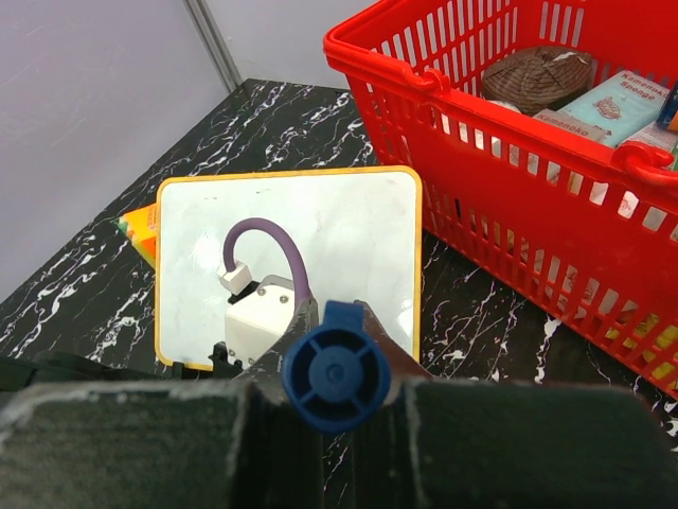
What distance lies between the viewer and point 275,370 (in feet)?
0.28

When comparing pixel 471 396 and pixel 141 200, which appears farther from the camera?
pixel 141 200

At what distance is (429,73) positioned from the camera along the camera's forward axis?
29.3cm

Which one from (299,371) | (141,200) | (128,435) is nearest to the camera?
(128,435)

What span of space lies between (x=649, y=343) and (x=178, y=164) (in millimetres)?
733

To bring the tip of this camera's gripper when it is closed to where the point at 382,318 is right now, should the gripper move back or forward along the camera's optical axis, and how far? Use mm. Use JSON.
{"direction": "forward", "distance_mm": 191}

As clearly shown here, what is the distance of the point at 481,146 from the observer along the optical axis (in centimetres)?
32.2

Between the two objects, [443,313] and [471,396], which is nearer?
[471,396]

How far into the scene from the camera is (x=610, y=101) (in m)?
0.43

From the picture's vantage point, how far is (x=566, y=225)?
30.0 centimetres

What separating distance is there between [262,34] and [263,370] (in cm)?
84.9

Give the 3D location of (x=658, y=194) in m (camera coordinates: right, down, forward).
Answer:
(0.163, -0.033, 0.212)

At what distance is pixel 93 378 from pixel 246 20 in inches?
30.18

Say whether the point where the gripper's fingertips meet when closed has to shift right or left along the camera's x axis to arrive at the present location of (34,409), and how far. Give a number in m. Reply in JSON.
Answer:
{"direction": "left", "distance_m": 0.024}

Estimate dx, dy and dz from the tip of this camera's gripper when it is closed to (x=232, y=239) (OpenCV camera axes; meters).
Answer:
(-0.069, -0.032, 0.118)

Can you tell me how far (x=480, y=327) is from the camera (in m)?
0.43

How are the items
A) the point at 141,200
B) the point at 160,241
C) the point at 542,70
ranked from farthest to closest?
1. the point at 141,200
2. the point at 542,70
3. the point at 160,241

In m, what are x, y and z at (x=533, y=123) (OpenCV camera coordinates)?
(0.119, -0.084, 0.257)

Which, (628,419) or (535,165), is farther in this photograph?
(535,165)

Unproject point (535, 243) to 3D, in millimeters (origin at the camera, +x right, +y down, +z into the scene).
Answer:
(162, -13, 347)

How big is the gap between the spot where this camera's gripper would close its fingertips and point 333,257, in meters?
0.21

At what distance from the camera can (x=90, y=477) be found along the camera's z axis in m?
0.03

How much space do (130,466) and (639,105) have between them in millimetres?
542

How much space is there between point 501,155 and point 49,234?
0.72 metres

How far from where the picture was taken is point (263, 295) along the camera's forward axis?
0.30m

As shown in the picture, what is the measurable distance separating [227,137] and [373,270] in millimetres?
544

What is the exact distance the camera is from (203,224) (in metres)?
0.40
